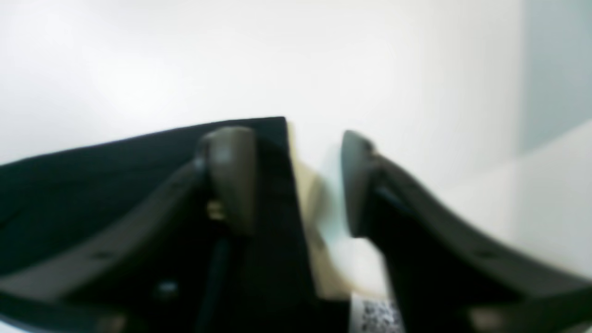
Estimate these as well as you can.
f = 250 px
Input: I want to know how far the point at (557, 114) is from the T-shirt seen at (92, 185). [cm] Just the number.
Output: 20.5
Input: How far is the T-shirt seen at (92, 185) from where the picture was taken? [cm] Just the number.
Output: 10.5
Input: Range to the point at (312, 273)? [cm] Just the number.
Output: 10.3
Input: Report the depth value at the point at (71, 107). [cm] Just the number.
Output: 11.0
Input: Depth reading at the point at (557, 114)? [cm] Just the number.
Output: 11.3
